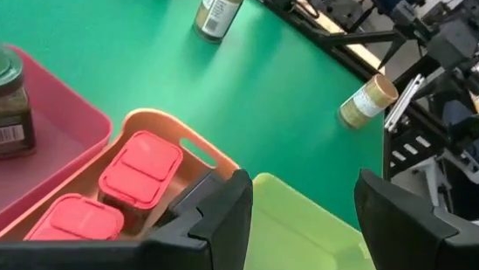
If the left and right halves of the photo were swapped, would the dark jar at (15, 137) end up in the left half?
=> No.
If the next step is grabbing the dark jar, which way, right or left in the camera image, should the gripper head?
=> Left.
